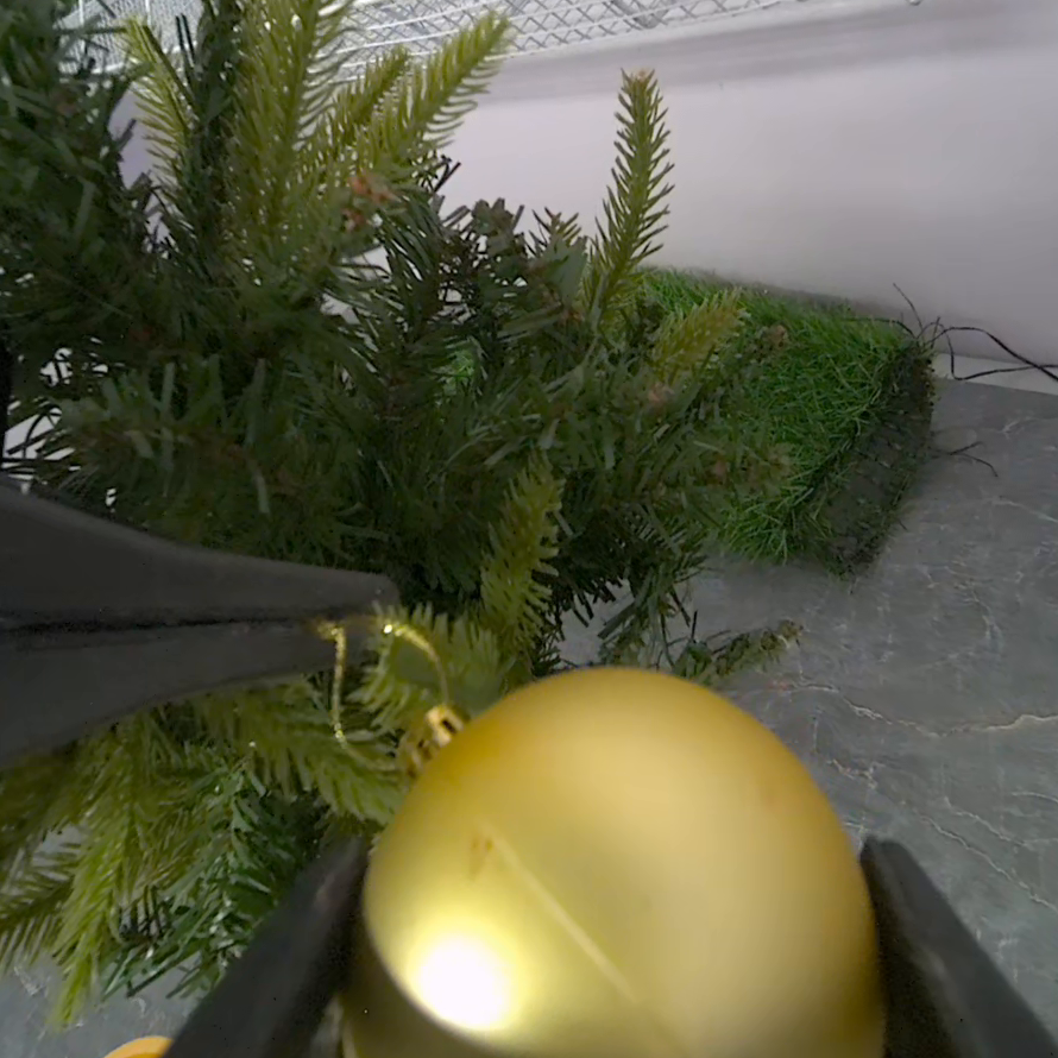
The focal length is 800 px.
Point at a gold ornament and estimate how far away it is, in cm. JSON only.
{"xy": [613, 984], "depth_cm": 6.7}
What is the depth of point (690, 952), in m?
0.069
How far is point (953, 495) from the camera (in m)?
0.429
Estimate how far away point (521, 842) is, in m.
0.074
